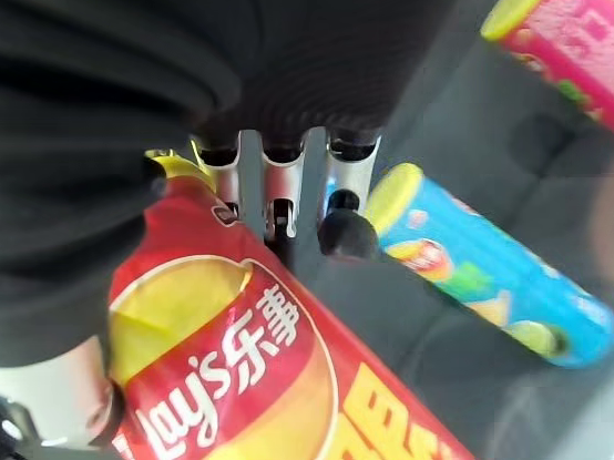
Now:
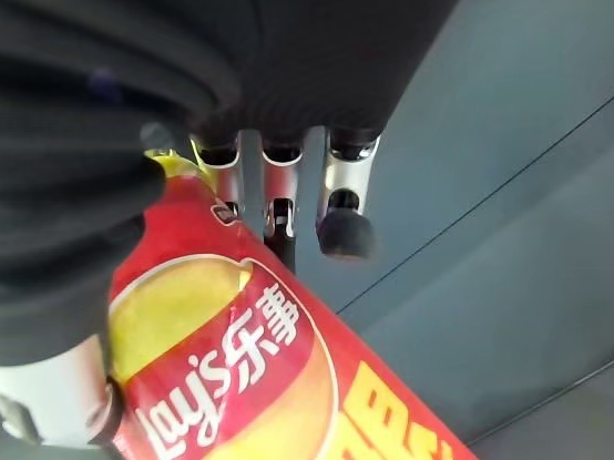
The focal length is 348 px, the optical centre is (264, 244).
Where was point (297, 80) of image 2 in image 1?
on the gripper
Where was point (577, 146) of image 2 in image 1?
[458, 72]
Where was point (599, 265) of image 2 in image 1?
[502, 164]
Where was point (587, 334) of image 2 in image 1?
[512, 223]
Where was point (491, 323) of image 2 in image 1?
hidden
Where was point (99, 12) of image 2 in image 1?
on the gripper
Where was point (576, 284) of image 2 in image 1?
[491, 185]
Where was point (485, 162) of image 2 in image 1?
hidden
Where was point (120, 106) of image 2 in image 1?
on the gripper
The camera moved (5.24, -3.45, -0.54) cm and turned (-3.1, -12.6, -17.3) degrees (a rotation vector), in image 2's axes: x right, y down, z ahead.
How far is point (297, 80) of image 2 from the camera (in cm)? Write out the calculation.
Match in image 1: it moves with the camera, so can't triangulate
Depth by eye ≈ 7.7 cm
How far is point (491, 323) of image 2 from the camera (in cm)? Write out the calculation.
Match in image 1: hidden, so can't triangulate
Depth by eye ≈ 39.1 cm
